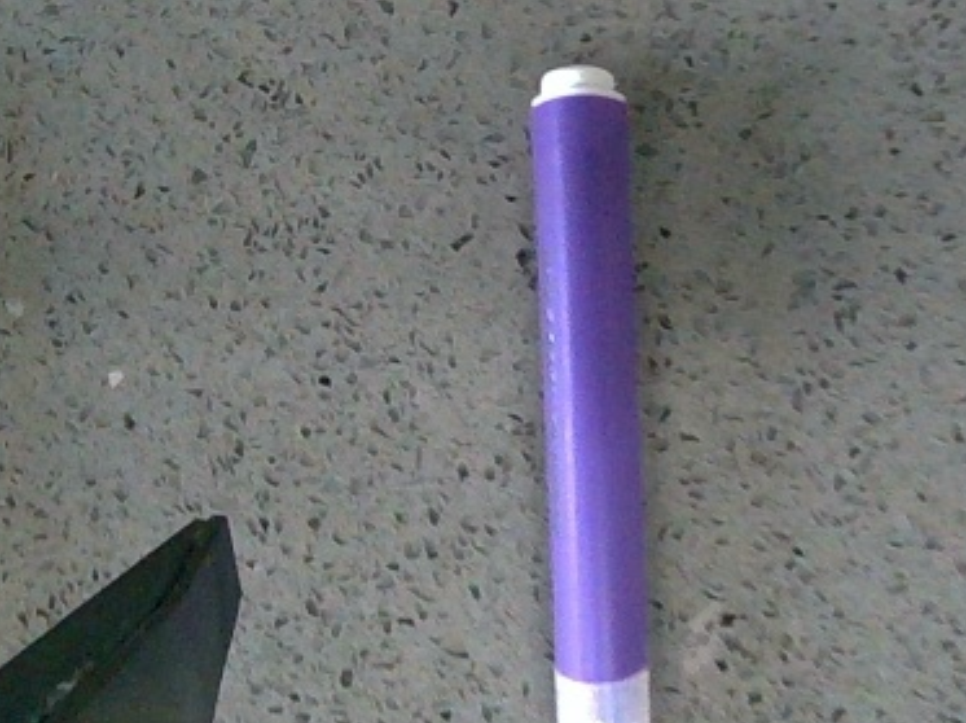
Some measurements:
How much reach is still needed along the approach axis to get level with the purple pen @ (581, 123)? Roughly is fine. 8 cm
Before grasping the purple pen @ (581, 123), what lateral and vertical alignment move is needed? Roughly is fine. Left by 0 cm, then up by 2 cm
